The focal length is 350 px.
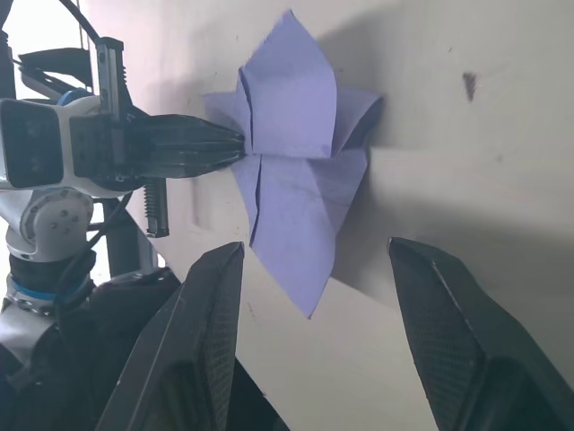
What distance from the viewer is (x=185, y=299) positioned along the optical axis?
67mm

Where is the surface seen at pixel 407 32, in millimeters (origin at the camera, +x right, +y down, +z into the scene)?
(32, -48, 93)

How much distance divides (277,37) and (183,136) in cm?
8.6

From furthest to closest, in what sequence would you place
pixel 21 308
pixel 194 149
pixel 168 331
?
pixel 21 308 > pixel 194 149 > pixel 168 331

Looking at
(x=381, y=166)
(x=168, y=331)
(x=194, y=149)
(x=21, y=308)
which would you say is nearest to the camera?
(x=168, y=331)

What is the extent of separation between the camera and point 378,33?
100 millimetres

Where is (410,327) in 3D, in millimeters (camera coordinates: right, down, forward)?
(29, 26, 82)

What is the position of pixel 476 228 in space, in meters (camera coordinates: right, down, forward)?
(0.047, 0.004, 0.086)

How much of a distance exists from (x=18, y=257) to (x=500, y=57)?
34.2 centimetres

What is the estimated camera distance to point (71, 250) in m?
0.30

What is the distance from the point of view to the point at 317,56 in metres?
0.11

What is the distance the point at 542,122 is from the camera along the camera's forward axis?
0.238 feet

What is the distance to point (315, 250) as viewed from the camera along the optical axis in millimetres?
120

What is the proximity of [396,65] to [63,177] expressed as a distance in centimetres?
18.7

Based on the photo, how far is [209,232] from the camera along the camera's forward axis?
9.07 inches

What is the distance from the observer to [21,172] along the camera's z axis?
174mm

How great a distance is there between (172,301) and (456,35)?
88 millimetres

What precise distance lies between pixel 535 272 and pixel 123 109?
20.6 centimetres

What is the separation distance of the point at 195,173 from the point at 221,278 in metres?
0.13

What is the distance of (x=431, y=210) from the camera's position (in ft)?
0.31

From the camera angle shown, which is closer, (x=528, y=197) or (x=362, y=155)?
(x=528, y=197)

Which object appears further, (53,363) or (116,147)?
(53,363)

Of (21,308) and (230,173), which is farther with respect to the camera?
(21,308)
